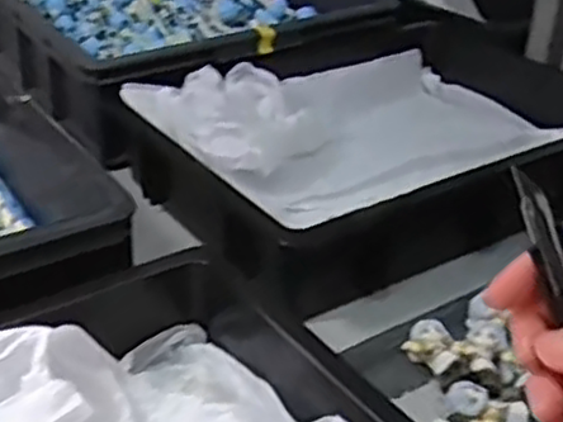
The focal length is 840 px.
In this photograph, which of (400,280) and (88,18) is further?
(88,18)

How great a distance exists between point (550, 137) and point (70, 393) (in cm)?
55.5

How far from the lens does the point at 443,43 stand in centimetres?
95.5

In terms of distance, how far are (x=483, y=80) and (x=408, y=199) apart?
1.027 ft

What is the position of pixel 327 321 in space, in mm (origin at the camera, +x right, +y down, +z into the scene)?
(35, 84, 653)

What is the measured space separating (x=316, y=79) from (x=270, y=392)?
0.415 m

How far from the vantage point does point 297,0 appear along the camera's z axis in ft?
3.375

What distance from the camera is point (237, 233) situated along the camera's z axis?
65.2 cm

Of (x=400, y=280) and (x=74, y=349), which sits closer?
(x=74, y=349)

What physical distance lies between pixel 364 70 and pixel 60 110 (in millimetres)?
331

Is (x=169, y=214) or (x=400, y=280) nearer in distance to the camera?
(x=400, y=280)

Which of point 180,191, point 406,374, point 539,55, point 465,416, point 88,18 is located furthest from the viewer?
point 88,18

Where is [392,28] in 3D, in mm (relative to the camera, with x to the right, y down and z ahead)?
(126, -208, 966)

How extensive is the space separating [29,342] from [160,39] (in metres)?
0.583

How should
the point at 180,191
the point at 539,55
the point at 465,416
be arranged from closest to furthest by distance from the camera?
the point at 465,416 → the point at 180,191 → the point at 539,55

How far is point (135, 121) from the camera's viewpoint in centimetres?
76.1

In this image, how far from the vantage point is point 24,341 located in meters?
0.460

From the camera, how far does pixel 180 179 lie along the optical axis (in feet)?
2.383

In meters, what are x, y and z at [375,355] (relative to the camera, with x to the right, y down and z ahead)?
(0.071, 0.109, 0.647)

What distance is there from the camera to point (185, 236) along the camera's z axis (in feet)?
2.476

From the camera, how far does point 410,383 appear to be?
612 millimetres

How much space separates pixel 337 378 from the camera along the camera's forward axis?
48.1 centimetres

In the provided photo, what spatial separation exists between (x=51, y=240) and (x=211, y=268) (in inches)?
4.32
